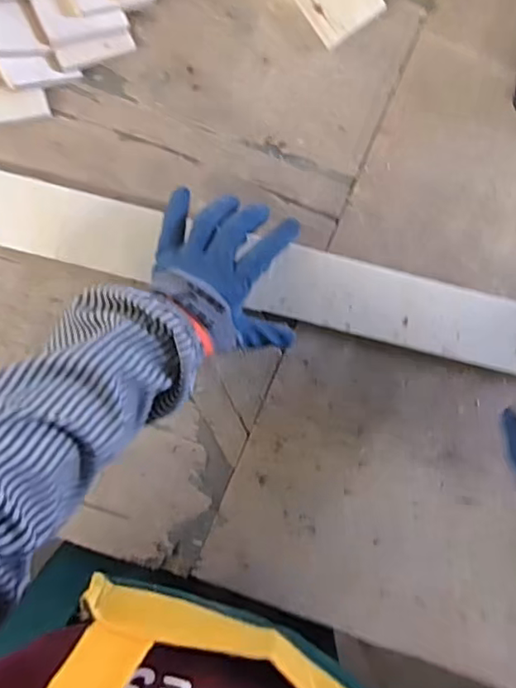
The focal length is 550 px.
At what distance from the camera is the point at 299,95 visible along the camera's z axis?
52.1cm

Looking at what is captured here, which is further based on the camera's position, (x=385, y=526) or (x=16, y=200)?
(x=385, y=526)

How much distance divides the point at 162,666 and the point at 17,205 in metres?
0.423

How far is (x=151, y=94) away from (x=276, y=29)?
141 mm

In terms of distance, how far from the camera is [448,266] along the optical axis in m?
0.548

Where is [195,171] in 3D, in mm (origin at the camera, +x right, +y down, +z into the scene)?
(-59, -182, 548)

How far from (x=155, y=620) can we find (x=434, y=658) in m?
0.469

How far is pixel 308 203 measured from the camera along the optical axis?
0.550 m

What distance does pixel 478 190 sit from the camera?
527mm

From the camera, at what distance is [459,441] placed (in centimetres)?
59.3

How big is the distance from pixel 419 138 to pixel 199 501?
445mm

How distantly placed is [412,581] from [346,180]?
438 millimetres

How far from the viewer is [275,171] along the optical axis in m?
0.543

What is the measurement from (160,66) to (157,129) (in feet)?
0.206

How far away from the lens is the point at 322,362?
0.586 m

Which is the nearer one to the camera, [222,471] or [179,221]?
[179,221]

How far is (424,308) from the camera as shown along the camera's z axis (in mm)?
546

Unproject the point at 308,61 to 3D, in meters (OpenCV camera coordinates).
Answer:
(0.052, -0.289, 0.509)

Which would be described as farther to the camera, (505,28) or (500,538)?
(500,538)

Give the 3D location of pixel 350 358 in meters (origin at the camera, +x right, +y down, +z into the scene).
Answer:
(0.102, 0.007, 0.580)

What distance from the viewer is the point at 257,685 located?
0.296 meters
